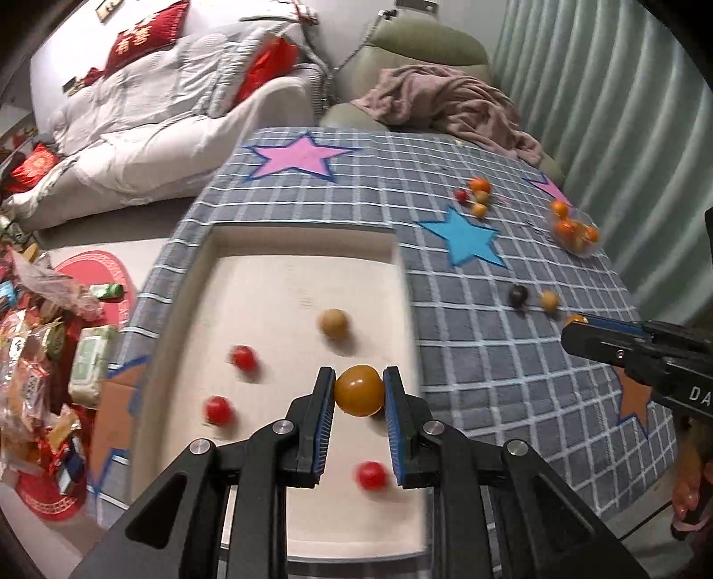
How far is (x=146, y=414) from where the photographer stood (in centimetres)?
15.2

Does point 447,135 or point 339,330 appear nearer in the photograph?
point 339,330

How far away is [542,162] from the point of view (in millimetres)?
794

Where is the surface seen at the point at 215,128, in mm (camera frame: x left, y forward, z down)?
(542, 773, -661)

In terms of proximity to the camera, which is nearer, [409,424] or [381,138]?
[409,424]

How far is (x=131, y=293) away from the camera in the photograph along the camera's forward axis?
18.34 inches

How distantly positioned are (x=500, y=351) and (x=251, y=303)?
24.8 cm

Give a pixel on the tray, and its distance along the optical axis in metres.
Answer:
(187, 312), 0.225 metres

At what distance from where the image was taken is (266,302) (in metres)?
0.250

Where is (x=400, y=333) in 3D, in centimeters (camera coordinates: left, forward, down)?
(-3.7, 24.4, 2.6)

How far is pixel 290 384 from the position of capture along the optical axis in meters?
0.207

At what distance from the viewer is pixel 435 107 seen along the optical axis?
791 mm

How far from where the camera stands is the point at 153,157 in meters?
0.788

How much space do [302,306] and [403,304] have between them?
0.093 m

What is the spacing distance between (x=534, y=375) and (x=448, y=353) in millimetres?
99

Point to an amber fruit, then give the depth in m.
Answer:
[359,390], 0.108 m

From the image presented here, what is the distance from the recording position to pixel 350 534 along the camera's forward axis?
14.3 cm

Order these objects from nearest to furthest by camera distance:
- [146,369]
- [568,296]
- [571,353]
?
[571,353] → [146,369] → [568,296]

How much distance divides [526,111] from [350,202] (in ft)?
4.463
